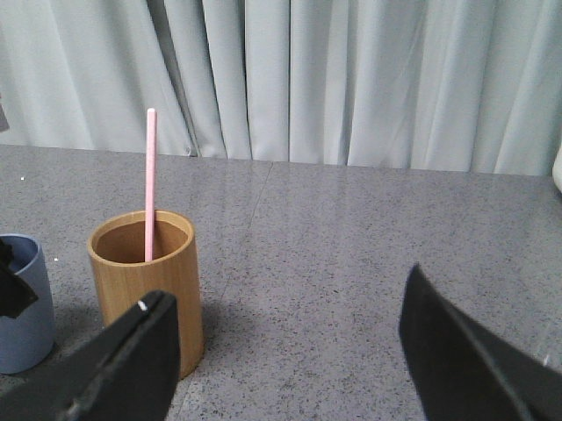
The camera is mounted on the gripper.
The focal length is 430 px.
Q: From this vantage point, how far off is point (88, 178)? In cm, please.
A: around 73.9cm
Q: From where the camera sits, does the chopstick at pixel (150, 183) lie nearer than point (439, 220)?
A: yes
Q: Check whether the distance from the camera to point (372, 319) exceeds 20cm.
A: yes
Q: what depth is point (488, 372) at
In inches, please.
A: around 2.9in
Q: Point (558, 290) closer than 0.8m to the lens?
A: yes
